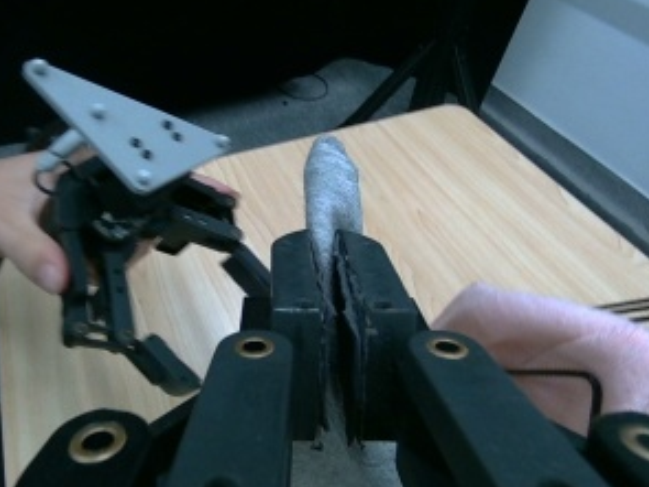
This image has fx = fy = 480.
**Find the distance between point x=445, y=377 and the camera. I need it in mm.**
Roughly 65 mm from the viewpoint.

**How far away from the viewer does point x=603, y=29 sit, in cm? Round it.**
137 cm.

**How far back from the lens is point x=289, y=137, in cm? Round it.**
It's roughly 154 cm from the lens.

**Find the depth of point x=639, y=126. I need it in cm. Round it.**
I'd say 137 cm.

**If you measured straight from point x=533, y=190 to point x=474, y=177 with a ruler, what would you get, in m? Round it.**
Close to 0.07 m.

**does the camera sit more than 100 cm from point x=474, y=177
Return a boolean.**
False

